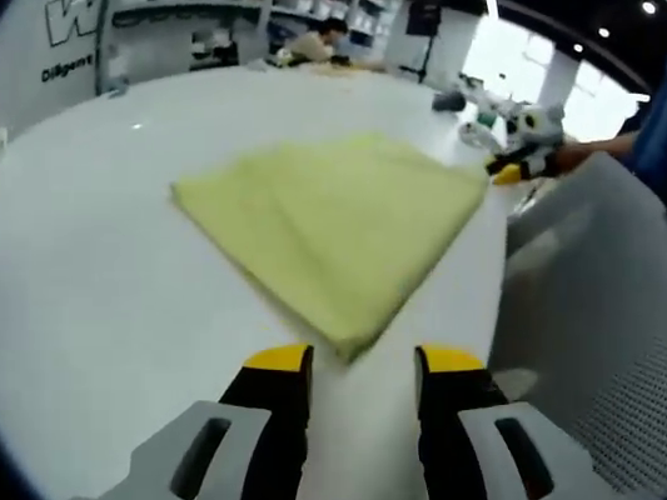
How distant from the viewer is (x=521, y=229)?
0.916 ft

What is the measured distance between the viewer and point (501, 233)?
0.919 feet

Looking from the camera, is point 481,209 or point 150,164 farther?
point 481,209

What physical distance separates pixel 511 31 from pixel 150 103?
5939 millimetres

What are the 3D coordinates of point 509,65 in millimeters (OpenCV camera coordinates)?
(3351, -3540, 3351)

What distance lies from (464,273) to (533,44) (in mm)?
5895

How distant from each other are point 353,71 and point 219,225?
1.46m

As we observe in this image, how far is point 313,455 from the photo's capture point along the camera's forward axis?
0.10 m

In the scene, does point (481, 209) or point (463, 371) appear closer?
point (463, 371)

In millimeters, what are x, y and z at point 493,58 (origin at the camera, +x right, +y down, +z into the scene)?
(3070, -3738, 3474)

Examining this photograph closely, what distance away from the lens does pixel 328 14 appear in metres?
2.36

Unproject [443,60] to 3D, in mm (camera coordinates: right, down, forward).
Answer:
(2194, -3882, 4097)

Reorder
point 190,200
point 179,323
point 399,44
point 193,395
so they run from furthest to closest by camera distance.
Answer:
point 399,44 > point 190,200 > point 179,323 > point 193,395

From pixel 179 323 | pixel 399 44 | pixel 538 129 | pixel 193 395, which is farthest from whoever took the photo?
pixel 399 44

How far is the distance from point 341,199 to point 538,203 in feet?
0.85

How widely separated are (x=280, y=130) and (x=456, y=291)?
0.35 m

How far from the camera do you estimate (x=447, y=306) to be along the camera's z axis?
0.19m

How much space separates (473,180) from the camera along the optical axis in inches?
14.50

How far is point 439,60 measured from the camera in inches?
162.73

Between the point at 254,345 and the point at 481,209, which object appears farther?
the point at 481,209

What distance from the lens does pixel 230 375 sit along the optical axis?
0.13 m

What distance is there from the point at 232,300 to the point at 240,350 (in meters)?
0.04

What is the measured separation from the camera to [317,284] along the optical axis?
18.3 centimetres
